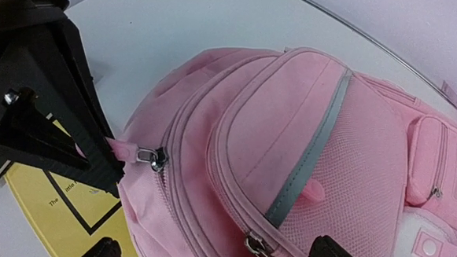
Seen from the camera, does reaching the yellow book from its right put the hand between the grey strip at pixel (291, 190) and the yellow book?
yes
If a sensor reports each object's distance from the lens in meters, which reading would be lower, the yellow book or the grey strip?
the grey strip
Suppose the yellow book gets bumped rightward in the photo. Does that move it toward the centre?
yes
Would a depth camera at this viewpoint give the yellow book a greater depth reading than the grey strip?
yes
